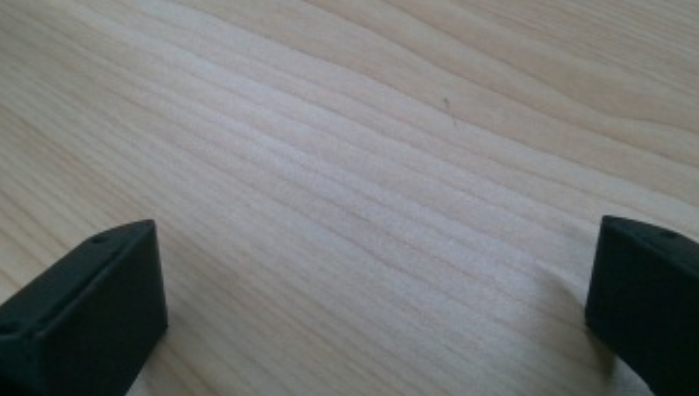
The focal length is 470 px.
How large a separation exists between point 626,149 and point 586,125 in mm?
12

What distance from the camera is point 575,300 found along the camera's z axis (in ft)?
0.341

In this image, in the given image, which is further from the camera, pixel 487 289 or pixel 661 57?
pixel 661 57

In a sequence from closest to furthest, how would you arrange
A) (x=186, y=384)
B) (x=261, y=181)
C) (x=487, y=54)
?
(x=186, y=384), (x=261, y=181), (x=487, y=54)

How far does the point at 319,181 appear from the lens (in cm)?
11.6

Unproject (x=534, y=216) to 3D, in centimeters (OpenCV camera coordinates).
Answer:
(4.4, 0.4, 11.3)

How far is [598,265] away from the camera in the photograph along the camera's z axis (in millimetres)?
87

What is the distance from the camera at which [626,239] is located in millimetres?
80

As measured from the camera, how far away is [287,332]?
0.099m

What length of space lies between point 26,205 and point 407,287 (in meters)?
0.093

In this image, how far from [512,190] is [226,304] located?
73mm

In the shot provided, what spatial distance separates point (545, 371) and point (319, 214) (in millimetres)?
59

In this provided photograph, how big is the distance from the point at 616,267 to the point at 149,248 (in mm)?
82

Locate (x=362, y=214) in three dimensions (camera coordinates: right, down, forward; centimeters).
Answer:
(0.3, 0.4, 11.2)

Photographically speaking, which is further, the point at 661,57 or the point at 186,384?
the point at 661,57

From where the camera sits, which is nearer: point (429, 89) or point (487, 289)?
point (487, 289)

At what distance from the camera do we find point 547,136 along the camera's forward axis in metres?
0.124

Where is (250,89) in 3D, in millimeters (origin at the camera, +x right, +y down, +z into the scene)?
(-27, -30, 128)

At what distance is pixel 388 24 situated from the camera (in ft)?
0.462

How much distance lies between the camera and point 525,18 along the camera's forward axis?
0.471ft

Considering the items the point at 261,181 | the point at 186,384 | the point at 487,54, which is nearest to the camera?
the point at 186,384

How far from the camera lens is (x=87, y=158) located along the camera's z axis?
4.60 inches
